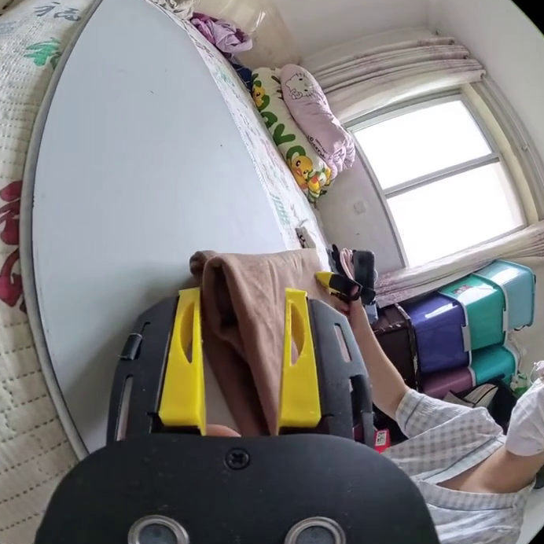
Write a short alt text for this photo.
Yellow-jawed gripper at a brown cloth
What's the camera-distance offset of the point at (x=386, y=249) beyond the point at (x=159, y=161)? A rough figure will do.
155 cm
What's the depth to the point at (x=74, y=319)? A rough figure will do.
9 cm
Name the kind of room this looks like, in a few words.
a bedroom
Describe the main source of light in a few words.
daylight from a bright window
So how far is the grey board at (x=138, y=137) from the point at (x=74, y=319)? A rough figure will do.
20 cm
Tell me how far into the scene the grey board at (x=138, y=137) sits, measured from the camera. A rough figure will do.
18 cm
